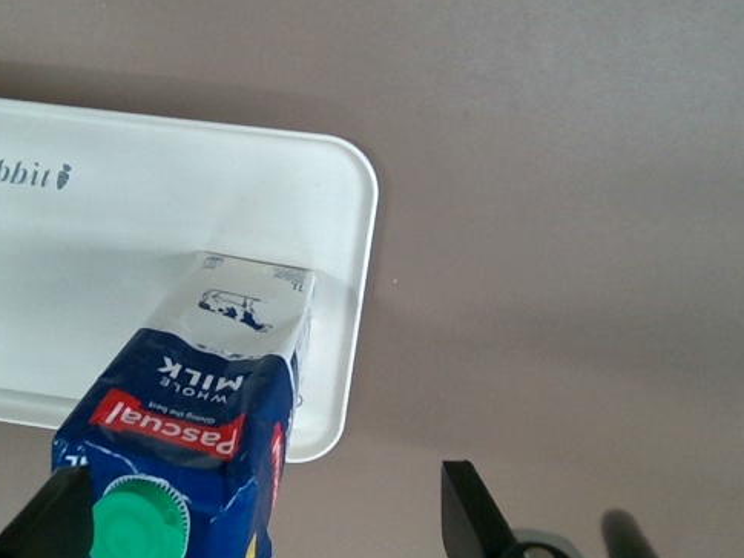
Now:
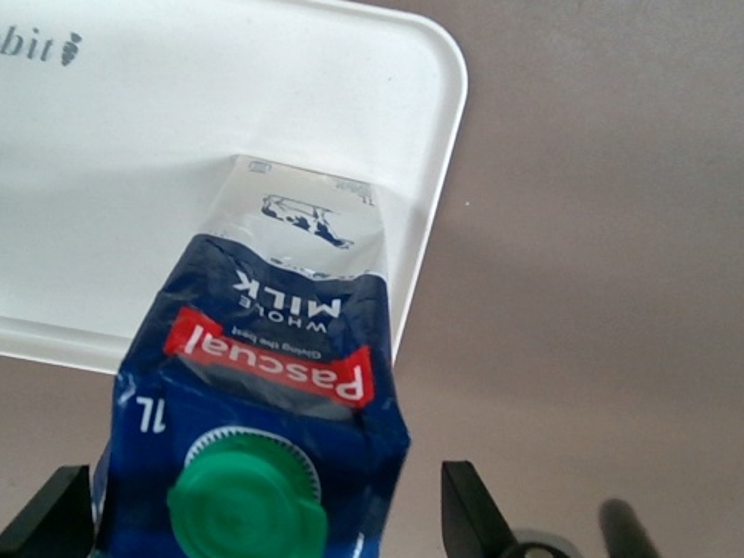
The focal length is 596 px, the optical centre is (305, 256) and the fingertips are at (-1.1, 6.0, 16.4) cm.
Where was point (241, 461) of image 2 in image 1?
[130, 499]
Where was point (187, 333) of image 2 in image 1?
[110, 408]
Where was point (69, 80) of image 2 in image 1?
[63, 200]
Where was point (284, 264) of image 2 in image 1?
[207, 348]
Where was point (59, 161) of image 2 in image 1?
[57, 263]
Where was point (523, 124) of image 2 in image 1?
[433, 215]
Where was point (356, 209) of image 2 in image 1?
[283, 296]
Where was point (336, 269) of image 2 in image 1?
[249, 350]
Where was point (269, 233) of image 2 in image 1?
[200, 323]
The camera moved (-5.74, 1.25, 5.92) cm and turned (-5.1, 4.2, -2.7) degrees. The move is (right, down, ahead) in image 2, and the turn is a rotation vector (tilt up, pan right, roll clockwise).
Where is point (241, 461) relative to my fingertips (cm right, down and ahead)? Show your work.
In image 1: (130, 499)
Lens distortion: small
Corrected for the turn = (130, 499) rotated by (5.1, -4.2, 2.7) degrees = (78, 435)
Parallax in x = 78 - 241 = -163 px
Pixels from centre = 78 - 305 = -227 px
Depth = (focal length × move right - pixels from centre × move ahead) / parallax = (596 × (-5.74) - (-227) × 5.92) / (-163) = (-3421.04 - (-1343.84)) / (-163) = -2077.2 / (-163) = 12.7 cm
Right of the camera = (x - centre x) × depth / focal length = (241 - 305) × 12.7 / 596 = -1.4 cm
Down from the camera = (y - centre y) × depth / focal length = (461 - 256) × 12.7 / 596 = 4.4 cm
From the fingertips = (right, down, depth) - fingertips = (-1.4, 4.4, 12.7) - (-1.1, 6.0, 16.4) = (-0.3, -1.6, -3.7) cm
Between the fingers? no
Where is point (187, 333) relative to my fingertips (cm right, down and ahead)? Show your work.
In image 1: (110, 408)
Lens distortion: small
Corrected for the turn = (110, 408) rotated by (5.1, -4.2, 2.7) degrees = (59, 346)
Parallax in x = 59 - 187 = -128 px
Pixels from centre = 59 - 305 = -246 px
Depth = (focal length × move right - pixels from centre × move ahead) / parallax = (596 × (-5.74) - (-246) × 5.92) / (-128) = (-3421.04 - (-1456.32)) / (-128) = -1964.72 / (-128) = 15.3 cm
Right of the camera = (x - centre x) × depth / focal length = (187 - 305) × 15.3 / 596 = -3.0 cm
Down from the camera = (y - centre y) × depth / focal length = (333 - 256) × 15.3 / 596 = 2.0 cm
From the fingertips = (right, down, depth) - fingertips = (-3.0, 2.0, 15.3) - (-1.1, 6.0, 16.4) = (-1.9, -4.0, -1.1) cm
Between the fingers? no
